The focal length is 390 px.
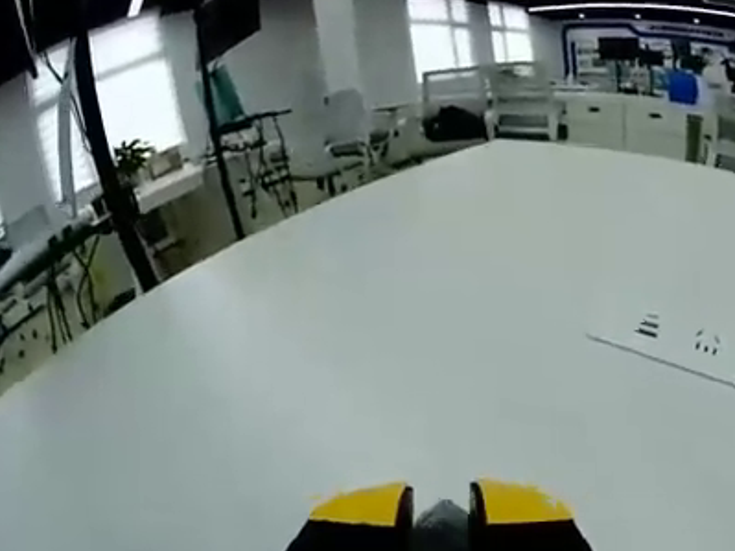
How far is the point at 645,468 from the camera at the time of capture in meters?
0.13

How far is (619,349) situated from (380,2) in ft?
14.98

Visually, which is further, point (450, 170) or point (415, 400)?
point (450, 170)

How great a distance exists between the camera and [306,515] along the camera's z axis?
0.514ft

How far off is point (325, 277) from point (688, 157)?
7.952ft

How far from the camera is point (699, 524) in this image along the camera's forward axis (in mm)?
92

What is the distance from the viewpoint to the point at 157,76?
137.50 inches

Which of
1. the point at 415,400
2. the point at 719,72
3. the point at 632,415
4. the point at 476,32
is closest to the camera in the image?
the point at 632,415

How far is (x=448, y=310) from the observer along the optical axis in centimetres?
28.2

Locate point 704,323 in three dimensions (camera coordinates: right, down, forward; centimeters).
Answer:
(23.5, 2.9, 19.5)

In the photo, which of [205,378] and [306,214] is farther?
[306,214]

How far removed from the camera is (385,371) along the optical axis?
0.780 ft

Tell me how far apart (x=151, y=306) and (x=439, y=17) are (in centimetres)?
594.0

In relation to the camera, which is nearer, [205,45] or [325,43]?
[205,45]

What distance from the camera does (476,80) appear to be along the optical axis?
2.52 metres

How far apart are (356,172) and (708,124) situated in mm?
2585

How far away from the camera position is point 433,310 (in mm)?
286

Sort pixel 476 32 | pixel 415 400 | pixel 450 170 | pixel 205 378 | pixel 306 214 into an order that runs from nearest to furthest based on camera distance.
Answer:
pixel 415 400
pixel 205 378
pixel 306 214
pixel 450 170
pixel 476 32

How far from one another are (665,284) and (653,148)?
2.29 meters

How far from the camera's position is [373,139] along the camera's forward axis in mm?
3369

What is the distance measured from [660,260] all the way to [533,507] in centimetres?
30.5

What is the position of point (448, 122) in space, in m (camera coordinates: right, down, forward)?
(0.501, -1.016, 2.381)

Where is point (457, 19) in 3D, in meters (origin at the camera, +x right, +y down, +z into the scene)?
(1.202, -4.000, 4.939)
